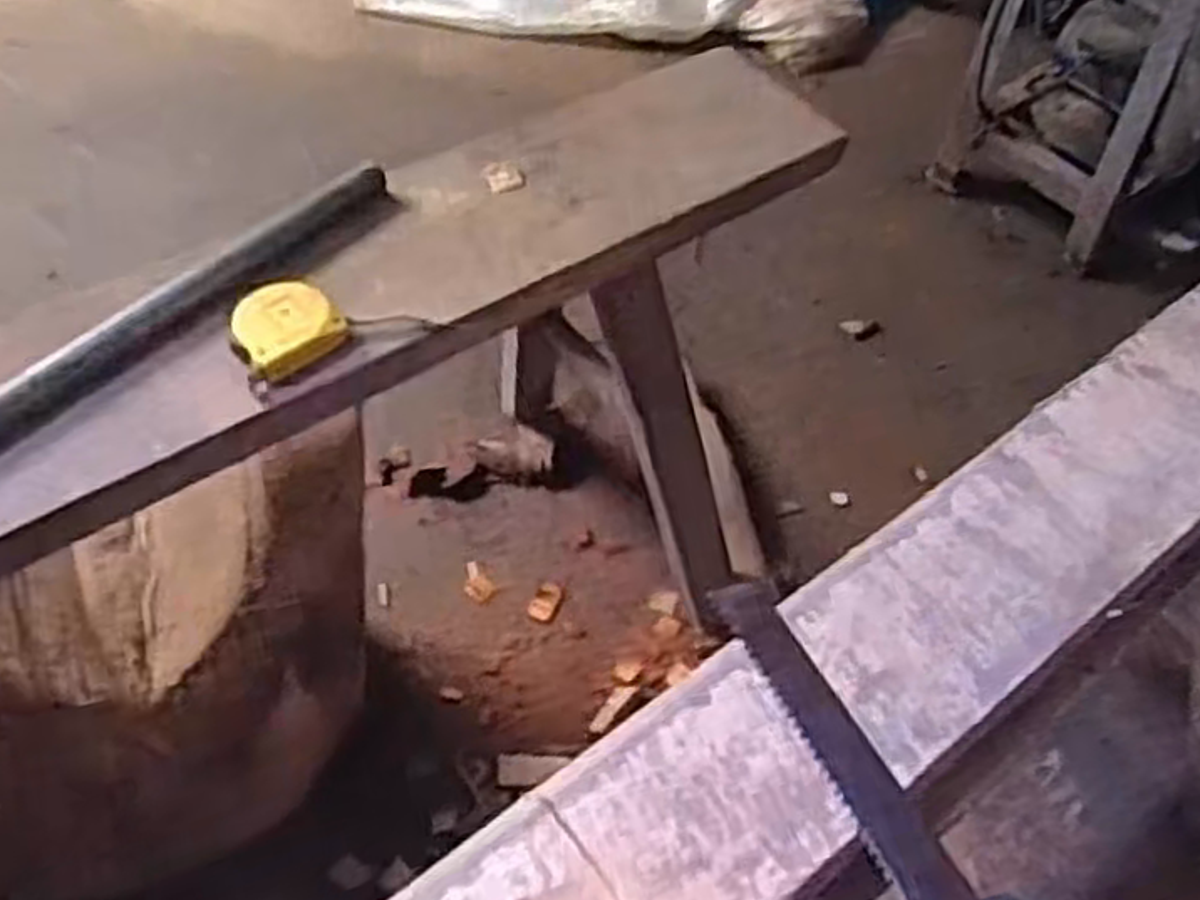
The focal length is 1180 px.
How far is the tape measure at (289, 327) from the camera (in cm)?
70.9
